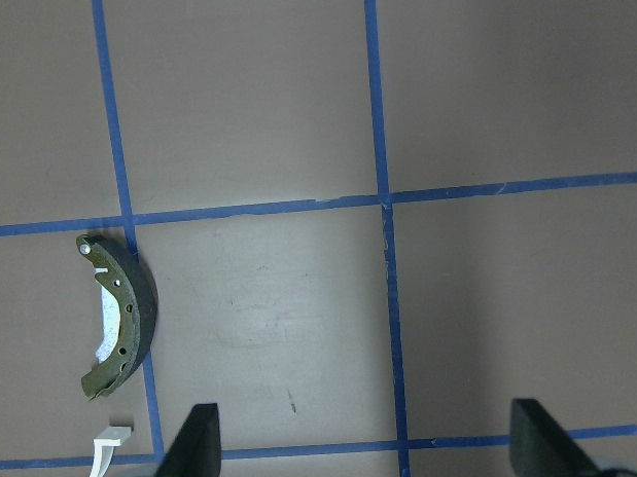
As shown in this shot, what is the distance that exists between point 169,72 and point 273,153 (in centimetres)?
11.6

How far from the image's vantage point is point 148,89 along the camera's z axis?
1.408 ft

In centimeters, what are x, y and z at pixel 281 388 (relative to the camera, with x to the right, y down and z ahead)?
(-3.5, 14.4, 45.8)

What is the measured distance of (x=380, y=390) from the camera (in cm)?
45.2

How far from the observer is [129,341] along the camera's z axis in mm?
438

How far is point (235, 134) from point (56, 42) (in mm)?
179

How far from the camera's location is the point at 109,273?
43.3 cm

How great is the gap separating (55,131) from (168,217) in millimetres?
129

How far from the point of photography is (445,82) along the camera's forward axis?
0.414 meters

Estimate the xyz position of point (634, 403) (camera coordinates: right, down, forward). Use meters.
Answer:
(0.296, 0.155, 0.441)

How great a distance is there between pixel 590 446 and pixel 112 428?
0.461 meters

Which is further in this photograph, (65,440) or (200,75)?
(65,440)

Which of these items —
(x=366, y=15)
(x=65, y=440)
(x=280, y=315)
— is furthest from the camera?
(x=65, y=440)

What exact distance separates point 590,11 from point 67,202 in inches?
19.35

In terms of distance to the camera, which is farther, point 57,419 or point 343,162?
point 57,419

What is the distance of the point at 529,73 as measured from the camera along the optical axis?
40.9 cm

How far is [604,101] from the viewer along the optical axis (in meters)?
0.408

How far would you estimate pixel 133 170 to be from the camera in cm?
43.9

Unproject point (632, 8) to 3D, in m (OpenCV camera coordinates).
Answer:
(0.265, -0.194, 0.398)

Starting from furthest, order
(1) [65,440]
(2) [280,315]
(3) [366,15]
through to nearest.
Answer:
(1) [65,440], (2) [280,315], (3) [366,15]

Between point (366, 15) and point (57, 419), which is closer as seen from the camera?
point (366, 15)

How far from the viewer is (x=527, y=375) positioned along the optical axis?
44.3 cm

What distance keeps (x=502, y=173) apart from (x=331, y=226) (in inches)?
6.25
